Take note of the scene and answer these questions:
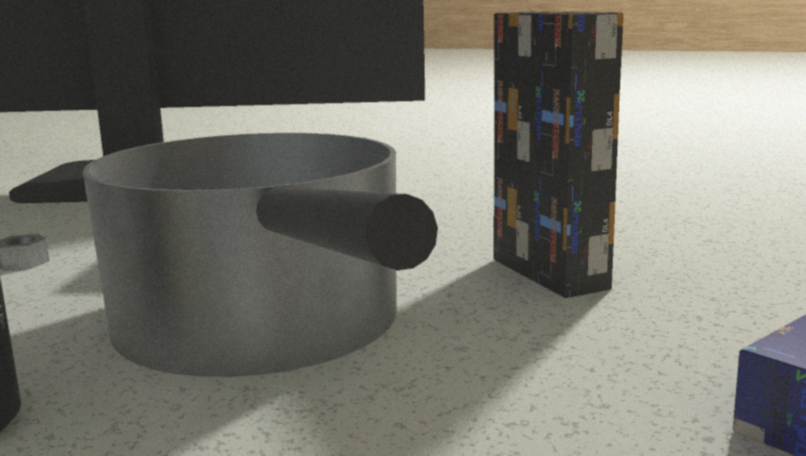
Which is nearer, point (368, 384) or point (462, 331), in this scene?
point (368, 384)

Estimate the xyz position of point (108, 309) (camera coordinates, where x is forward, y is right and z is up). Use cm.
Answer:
(44.3, -15.6, -4.3)

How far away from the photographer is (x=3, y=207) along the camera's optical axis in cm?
77.5

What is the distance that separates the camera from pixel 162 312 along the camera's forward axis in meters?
0.409

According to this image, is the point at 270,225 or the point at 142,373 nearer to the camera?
the point at 270,225

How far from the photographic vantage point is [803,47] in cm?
229.8

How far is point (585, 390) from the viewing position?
0.388 metres

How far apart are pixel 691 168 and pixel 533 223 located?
15.77 inches

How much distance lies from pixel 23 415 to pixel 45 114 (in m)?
1.175

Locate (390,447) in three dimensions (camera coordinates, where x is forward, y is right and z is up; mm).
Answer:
(344, -5, -91)

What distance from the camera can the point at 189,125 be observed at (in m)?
1.253

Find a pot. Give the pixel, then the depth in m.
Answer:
(228, 260), 0.395 m

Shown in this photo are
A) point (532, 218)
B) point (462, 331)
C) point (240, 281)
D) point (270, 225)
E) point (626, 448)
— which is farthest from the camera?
point (532, 218)

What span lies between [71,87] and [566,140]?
1.850 feet

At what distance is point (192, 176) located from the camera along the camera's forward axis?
53.7cm

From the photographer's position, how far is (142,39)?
79.9 centimetres

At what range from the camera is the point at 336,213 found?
26.2 centimetres

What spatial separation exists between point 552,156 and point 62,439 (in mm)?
304

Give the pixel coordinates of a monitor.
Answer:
[197,63]
